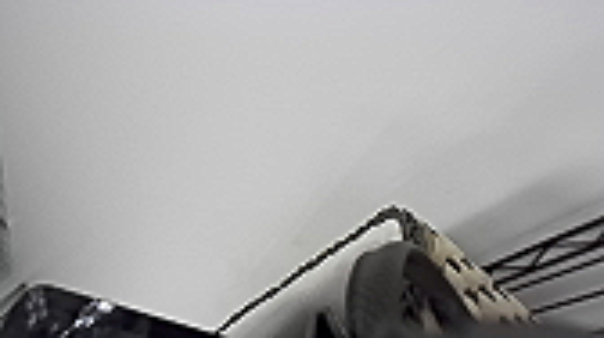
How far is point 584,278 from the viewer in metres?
0.302

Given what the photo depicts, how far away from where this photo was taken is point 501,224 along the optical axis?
0.319 m

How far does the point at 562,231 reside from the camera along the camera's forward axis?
297mm

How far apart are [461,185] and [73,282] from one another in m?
0.944

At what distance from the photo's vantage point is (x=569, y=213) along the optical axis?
288 mm

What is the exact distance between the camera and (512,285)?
1.099 feet

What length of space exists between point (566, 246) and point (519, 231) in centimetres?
3.8

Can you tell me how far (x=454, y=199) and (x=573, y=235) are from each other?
0.104 meters

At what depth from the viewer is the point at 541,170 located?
0.280 m

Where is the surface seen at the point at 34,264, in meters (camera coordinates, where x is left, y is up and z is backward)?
(0.726, -0.259, -0.872)

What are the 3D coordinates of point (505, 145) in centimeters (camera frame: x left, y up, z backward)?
(-19.1, 2.4, -28.1)

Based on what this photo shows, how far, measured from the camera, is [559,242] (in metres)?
0.300

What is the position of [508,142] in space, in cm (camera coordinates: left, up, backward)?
(-19.2, 2.7, -27.9)

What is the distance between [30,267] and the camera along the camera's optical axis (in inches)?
35.40

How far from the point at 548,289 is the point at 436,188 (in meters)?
0.152

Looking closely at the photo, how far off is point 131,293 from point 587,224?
84.4 cm

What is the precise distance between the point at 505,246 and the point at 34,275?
116.1cm

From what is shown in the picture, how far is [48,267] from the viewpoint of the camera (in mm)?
845
